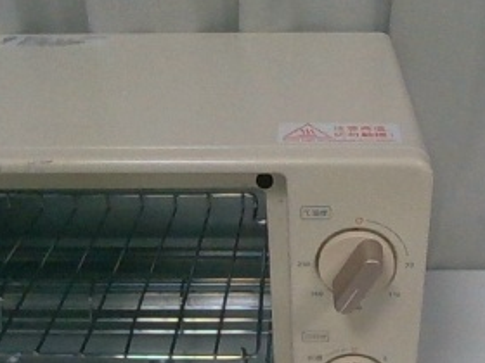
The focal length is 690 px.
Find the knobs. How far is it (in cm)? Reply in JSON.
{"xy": [352, 272], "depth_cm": 30.8}
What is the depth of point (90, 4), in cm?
44.9
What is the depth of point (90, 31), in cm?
46.2
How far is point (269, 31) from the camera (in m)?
0.460
